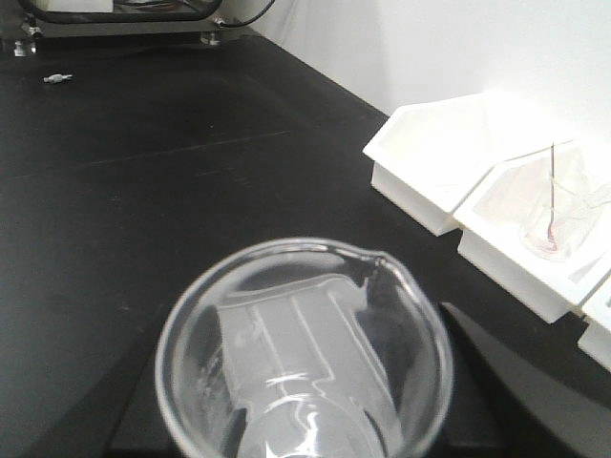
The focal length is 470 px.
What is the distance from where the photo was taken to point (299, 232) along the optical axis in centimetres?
56.7

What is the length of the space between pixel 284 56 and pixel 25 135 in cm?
62.5

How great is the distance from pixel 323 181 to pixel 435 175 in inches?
7.15

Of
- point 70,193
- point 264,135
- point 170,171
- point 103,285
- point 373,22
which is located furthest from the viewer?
point 373,22

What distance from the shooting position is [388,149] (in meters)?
0.65

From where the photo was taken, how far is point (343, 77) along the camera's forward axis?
3.247 ft

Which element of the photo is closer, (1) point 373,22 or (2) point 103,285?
(2) point 103,285

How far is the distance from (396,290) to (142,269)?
1.346 ft

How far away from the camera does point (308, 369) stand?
11.9 cm

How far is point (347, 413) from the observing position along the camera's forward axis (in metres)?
0.12

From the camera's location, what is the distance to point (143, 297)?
44.7cm

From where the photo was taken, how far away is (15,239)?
48.3 centimetres

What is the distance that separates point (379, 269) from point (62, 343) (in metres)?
0.36

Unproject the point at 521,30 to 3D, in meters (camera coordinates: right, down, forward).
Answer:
(0.304, -0.257, 0.679)

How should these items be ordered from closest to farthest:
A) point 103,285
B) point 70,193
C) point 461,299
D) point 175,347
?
1. point 175,347
2. point 103,285
3. point 461,299
4. point 70,193

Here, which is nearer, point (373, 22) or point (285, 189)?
point (285, 189)

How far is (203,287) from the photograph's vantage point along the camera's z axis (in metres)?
0.11

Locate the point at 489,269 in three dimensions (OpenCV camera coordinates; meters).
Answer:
(0.211, 0.066, 0.550)

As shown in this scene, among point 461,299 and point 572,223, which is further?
point 572,223

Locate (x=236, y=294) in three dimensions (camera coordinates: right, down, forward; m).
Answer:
(-0.016, 0.020, 0.112)

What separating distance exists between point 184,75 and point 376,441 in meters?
0.90

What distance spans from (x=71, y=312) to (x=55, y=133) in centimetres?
34.1

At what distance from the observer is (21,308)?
416 mm
